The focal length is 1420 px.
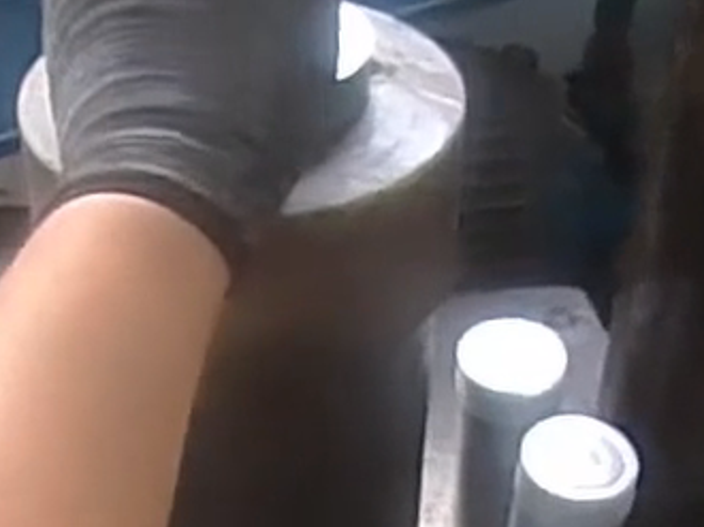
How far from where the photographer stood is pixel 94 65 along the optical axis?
1.258ft

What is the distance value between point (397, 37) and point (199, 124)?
0.540ft

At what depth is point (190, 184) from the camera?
0.355m

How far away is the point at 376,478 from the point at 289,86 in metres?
0.222

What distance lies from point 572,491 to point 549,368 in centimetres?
6.1

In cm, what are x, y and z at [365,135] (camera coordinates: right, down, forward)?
(0.5, -4.2, 46.3)

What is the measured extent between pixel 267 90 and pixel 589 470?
0.752 feet

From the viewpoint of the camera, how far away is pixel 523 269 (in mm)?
1029

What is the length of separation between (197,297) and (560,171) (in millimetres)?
683

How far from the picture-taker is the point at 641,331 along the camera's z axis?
56.8 centimetres

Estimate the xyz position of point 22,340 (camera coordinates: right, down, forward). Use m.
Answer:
(-0.071, 0.017, 0.309)

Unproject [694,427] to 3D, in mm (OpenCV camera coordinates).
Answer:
(140, 67, 581)

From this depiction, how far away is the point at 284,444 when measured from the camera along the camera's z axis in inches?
20.17

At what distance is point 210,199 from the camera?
1.175 feet

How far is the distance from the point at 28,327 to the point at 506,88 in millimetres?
718

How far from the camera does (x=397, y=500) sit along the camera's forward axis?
57.1cm

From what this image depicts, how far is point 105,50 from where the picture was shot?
0.380 meters

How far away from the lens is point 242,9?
1.192 ft
